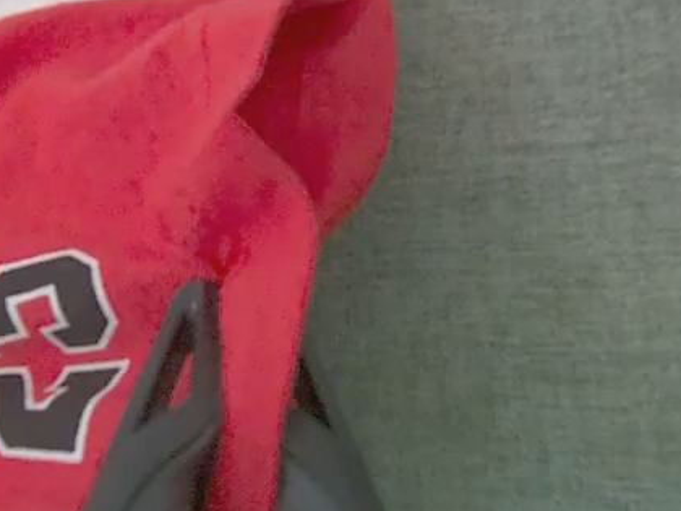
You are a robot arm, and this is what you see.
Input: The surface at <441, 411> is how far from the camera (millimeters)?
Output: 125
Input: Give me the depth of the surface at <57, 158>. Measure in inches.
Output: 4.6
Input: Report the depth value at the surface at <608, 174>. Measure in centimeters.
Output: 12.4
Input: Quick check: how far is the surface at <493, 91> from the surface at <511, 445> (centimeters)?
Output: 5.4
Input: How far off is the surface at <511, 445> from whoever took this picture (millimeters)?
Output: 122
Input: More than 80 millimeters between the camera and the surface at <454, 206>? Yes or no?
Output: Yes
